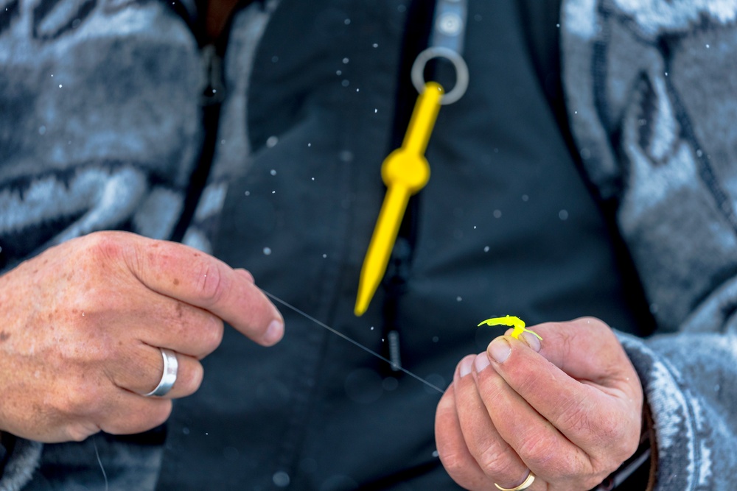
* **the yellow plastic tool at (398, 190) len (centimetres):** 11.2
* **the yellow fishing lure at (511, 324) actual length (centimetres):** 2.5
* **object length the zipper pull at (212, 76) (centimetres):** 3.0
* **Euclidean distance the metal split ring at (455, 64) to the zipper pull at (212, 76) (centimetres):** 12.1
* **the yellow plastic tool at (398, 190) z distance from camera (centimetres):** 38.6
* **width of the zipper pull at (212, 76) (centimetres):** 0.8
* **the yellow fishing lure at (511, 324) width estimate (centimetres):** 0.8
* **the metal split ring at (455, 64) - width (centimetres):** 2.7
